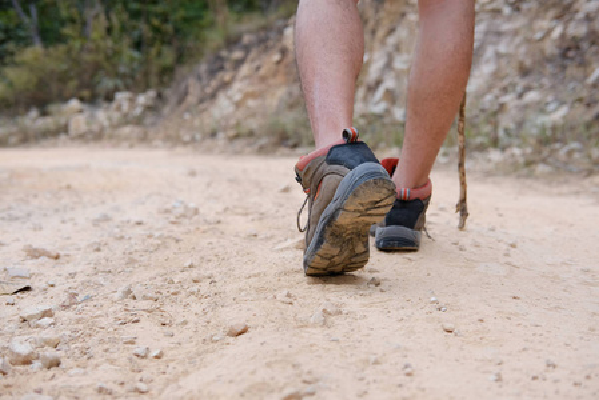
If I'm looking through this camera, how far away is the spot at column 330, row 254? -> 130 centimetres.
What's the depth of the hiking shoe at pixel column 342, row 204 in this frame? -> 125 centimetres.
Need to know the nearer one: the wooden walking stick at pixel column 462, row 166 or the spot at column 503, row 335. -> The spot at column 503, row 335.
Any idea how far the hiking shoe at pixel column 342, row 204 is from the wooden walking stick at pixel column 462, row 166? -> 49 centimetres.
Distance of the small rock at pixel column 40, row 252 from the lens? -> 159 centimetres.
Would you say the spot at column 404, row 316 is behind the spot at column 44, row 255, depth-wise, from the camera's view? (Y/N) -> N.
Estimate, in the real 3D scene, the distance from the spot at column 44, row 255 to the small rock at pixel column 40, row 252. -> 1 centimetre.
Any idea how far the spot at column 330, row 254 is from the spot at column 503, row 335? -> 30 centimetres.
